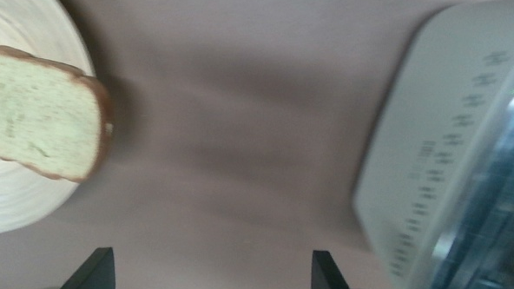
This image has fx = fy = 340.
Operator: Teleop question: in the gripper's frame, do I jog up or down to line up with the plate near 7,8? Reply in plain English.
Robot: Move the gripper up.
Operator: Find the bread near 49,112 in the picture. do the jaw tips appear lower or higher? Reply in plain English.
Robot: In the picture, the jaw tips appear lower than the bread near 49,112.
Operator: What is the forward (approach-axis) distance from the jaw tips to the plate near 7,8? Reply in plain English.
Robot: Looks like 201 millimeters.
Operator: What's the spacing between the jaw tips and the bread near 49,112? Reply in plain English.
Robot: Around 274 millimeters to the bread near 49,112.
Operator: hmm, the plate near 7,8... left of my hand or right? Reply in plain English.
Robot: Left, I think.
